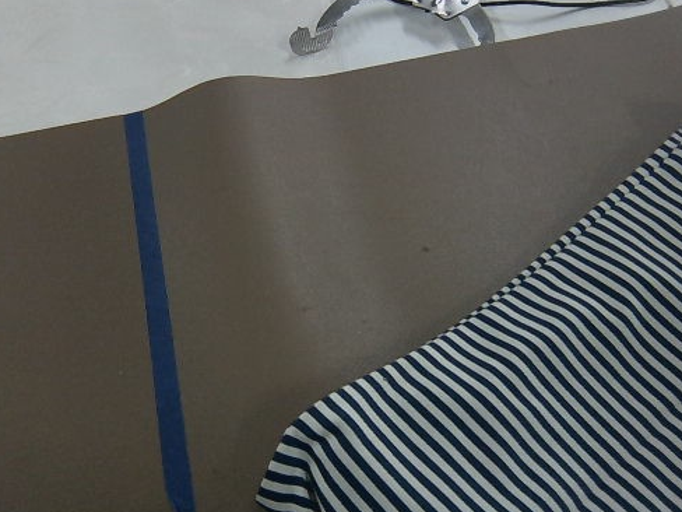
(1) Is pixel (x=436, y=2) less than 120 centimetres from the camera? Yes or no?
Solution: Yes
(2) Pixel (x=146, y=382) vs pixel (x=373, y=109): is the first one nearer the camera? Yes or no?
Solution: Yes
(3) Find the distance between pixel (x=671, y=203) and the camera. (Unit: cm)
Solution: The camera is 29.2 centimetres from pixel (x=671, y=203).
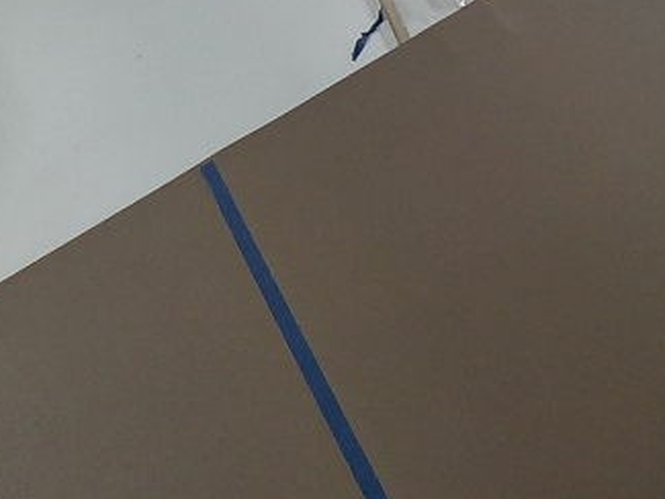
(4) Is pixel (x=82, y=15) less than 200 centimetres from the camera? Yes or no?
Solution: Yes
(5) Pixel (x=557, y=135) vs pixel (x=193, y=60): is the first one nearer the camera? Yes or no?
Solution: Yes
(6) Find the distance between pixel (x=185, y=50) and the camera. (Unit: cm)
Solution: The camera is 81.8 centimetres from pixel (x=185, y=50).
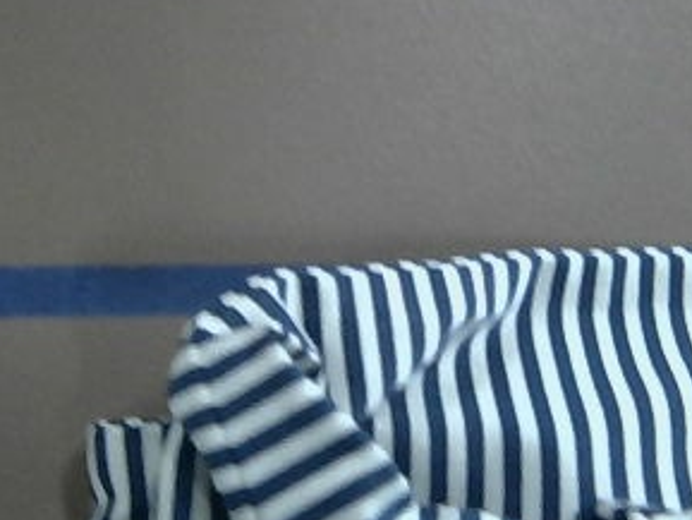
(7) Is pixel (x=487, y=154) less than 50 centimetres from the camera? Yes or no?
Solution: Yes
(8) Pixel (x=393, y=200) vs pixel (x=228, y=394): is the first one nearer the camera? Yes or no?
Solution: No
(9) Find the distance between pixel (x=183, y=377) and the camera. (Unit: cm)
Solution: The camera is 17.9 centimetres from pixel (x=183, y=377).
